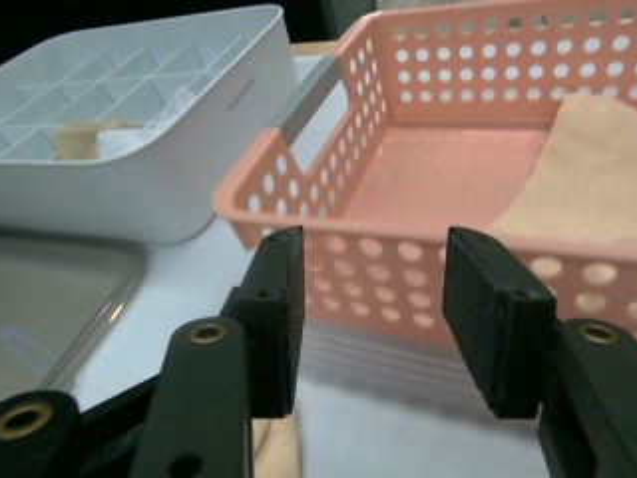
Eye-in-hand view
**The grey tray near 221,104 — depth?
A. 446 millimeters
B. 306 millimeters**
B

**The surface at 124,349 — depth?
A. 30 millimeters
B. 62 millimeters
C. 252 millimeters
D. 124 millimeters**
C

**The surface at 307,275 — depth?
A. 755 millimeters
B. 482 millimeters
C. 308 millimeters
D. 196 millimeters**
D

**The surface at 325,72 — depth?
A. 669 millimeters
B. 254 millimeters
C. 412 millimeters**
B

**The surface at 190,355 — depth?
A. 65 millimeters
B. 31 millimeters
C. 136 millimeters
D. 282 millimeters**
A

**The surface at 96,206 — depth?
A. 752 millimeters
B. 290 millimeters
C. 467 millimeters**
B

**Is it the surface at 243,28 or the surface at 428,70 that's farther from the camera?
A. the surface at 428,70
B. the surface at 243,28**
B

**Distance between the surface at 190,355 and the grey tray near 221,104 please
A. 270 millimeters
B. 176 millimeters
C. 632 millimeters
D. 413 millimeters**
A

